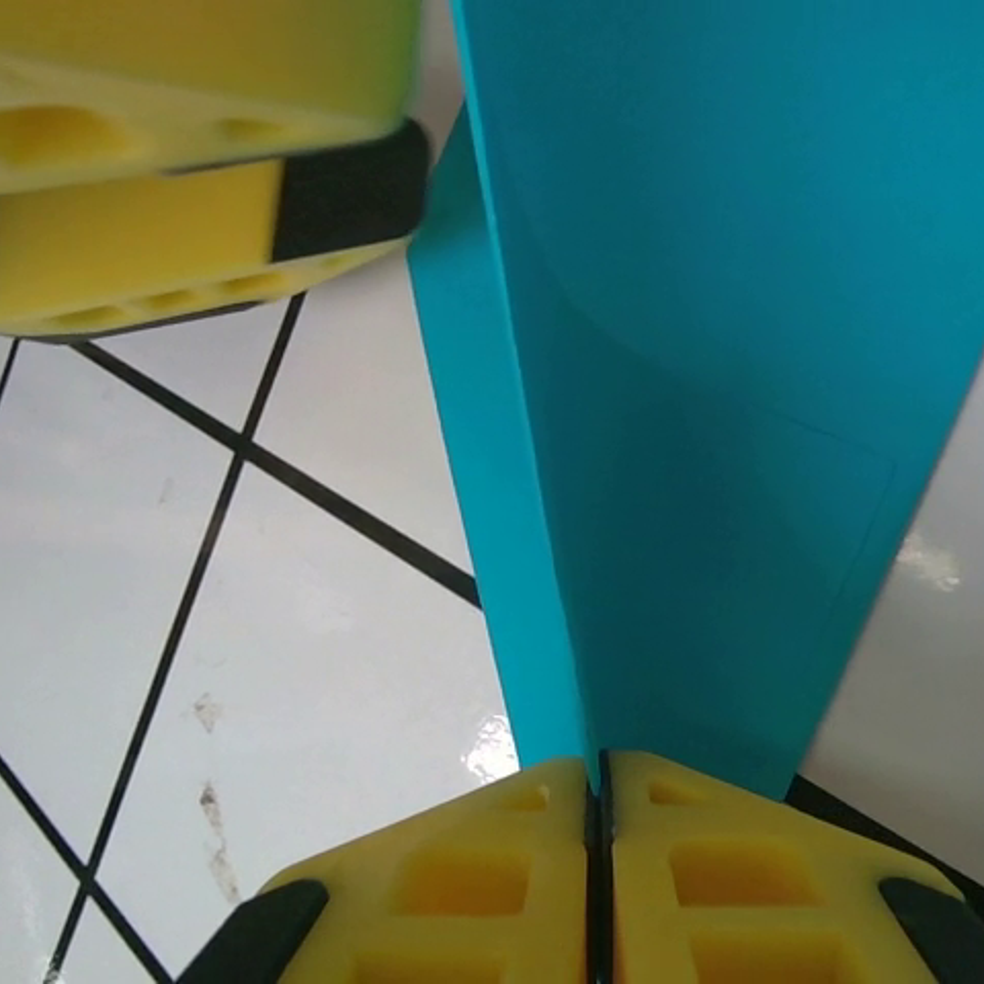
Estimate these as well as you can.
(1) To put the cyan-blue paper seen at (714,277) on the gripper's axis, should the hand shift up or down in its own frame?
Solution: up
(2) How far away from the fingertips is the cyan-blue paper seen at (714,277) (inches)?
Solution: 2.6
